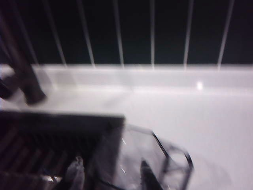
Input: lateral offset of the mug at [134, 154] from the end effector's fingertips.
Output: right: 0.6 inches
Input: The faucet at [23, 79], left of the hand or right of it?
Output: left
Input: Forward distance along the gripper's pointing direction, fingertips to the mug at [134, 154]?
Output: 5.8 inches
